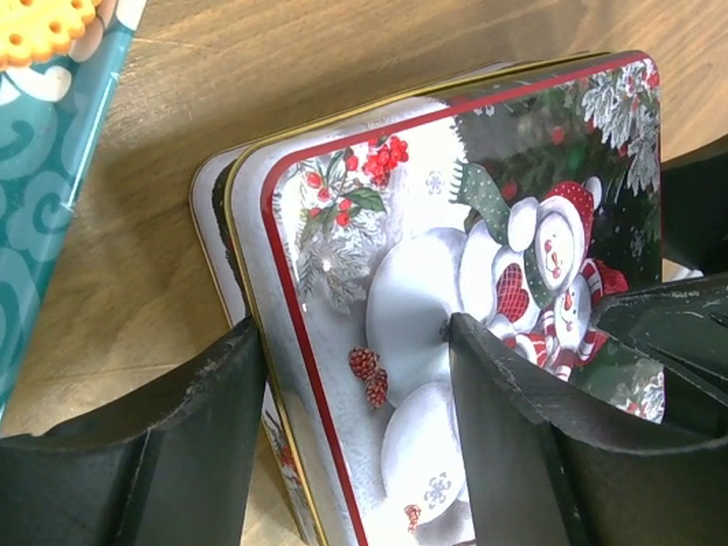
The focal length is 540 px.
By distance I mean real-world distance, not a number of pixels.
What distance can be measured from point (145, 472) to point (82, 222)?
0.312 feet

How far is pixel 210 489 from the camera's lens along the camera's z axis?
9.4 centimetres

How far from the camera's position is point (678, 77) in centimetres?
38.7

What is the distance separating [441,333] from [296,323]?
4.5 centimetres

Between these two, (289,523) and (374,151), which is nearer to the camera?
(374,151)

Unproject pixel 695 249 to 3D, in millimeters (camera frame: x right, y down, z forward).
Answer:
(165, -12, 264)

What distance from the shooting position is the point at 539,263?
166mm

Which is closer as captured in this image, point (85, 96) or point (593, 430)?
point (593, 430)

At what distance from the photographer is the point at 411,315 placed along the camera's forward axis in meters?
0.14

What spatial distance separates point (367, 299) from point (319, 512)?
0.06 m

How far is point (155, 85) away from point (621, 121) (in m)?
0.15

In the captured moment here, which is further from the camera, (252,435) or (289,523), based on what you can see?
(289,523)

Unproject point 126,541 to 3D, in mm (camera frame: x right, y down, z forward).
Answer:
(-28, 32, 64)

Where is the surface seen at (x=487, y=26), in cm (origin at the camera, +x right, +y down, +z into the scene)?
(5.5, -10.9, 23.2)

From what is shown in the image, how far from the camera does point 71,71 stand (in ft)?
0.41

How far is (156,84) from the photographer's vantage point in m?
0.14

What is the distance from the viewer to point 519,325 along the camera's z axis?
0.544ft

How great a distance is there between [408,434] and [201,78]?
0.381 ft

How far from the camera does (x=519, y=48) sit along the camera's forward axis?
0.25m

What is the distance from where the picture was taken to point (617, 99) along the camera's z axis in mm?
176

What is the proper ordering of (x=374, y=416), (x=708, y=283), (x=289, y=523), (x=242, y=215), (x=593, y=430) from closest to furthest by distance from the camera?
(x=593, y=430) → (x=242, y=215) → (x=374, y=416) → (x=708, y=283) → (x=289, y=523)

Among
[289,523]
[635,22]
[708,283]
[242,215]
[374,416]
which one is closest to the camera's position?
[242,215]

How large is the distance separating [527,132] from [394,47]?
0.244 ft
